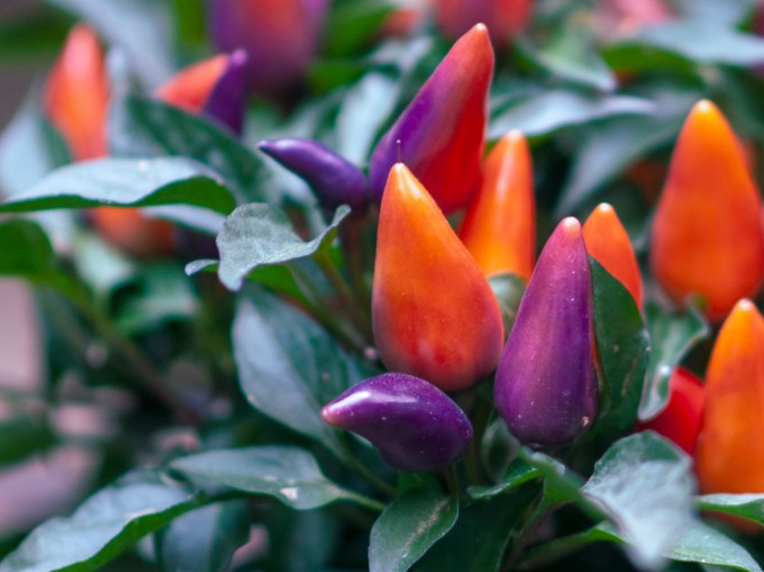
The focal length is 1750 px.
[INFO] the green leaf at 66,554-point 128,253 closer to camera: the green leaf at 66,554
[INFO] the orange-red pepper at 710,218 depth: 0.22 m
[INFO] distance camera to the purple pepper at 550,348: 0.19 m
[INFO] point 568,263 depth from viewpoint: 0.19 m
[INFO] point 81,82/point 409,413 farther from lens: point 81,82
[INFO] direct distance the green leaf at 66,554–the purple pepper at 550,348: 0.06 m
